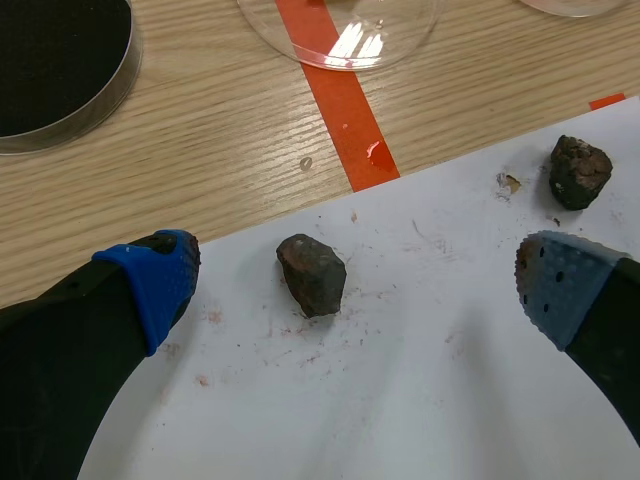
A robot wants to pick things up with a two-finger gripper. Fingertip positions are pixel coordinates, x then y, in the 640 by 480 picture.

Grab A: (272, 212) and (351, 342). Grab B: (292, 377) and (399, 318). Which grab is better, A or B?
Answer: A

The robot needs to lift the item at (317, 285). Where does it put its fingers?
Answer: [[257, 301], [365, 251]]

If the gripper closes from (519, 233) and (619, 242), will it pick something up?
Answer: No

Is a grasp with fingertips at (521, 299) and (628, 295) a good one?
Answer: No

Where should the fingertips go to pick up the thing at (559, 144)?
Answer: [[513, 173], [611, 181]]

